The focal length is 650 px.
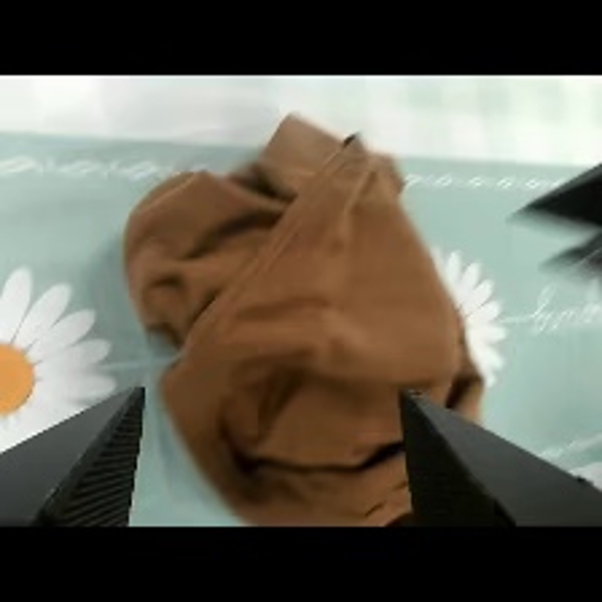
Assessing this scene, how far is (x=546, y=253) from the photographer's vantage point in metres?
0.55

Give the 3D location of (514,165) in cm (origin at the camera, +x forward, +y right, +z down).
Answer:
(54.8, 19.9, -12.4)

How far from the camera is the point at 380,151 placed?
1.553 feet

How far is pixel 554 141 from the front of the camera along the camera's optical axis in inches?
22.86

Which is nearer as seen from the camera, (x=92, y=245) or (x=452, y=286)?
(x=92, y=245)

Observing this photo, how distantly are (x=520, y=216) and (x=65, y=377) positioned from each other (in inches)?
15.39

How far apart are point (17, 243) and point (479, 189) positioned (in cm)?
35.7

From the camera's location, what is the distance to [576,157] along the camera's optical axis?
23.35 inches

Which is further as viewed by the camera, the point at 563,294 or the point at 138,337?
the point at 563,294

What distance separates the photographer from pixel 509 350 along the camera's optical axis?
51.5 centimetres

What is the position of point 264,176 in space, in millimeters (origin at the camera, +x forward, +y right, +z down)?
(397, -10, -83)

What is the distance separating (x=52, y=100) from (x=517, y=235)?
375mm

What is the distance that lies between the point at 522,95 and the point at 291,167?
28.4cm

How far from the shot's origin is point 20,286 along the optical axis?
334 mm

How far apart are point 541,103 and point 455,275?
205 mm

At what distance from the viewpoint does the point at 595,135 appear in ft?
2.01

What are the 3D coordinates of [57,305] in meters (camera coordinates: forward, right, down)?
(0.343, -0.118, -0.003)

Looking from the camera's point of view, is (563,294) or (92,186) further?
(563,294)

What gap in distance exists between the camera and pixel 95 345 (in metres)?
0.35

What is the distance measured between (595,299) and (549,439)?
0.14 meters

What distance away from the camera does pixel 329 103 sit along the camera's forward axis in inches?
17.95
